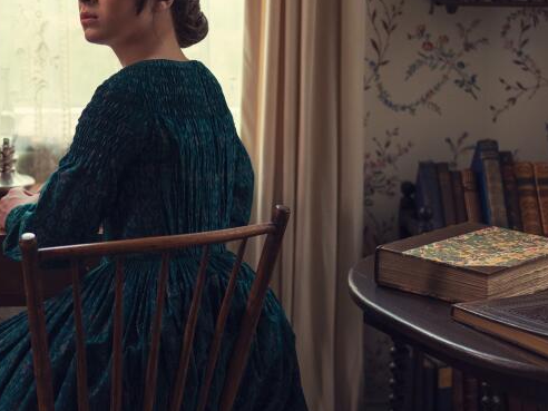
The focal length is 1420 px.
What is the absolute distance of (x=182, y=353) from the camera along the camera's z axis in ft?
7.86

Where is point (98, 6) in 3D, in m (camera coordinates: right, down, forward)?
(-0.32, -0.36, 2.55)

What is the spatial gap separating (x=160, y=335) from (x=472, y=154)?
4.39 feet

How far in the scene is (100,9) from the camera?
2.55 metres

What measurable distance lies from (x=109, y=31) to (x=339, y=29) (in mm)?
928

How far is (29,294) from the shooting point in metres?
2.22

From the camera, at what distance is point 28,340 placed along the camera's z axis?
2.59 metres

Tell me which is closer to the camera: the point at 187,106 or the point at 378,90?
the point at 187,106

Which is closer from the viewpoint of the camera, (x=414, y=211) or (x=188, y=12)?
(x=188, y=12)

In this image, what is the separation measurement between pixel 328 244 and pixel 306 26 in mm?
524

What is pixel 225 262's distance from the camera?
2.63 metres

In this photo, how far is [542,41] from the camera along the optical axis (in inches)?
140

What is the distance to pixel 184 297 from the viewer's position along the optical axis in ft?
8.39

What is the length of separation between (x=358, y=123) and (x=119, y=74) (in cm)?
100

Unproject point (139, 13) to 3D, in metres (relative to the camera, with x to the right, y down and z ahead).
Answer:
(-0.24, -0.34, 2.55)

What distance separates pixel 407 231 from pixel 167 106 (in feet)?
3.80

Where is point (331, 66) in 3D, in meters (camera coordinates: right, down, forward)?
(0.13, -0.33, 3.37)

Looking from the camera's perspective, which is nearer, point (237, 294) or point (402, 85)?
point (237, 294)

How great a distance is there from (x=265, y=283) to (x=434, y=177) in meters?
1.10

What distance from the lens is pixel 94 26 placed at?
2.56m

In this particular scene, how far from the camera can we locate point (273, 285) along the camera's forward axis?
11.3ft
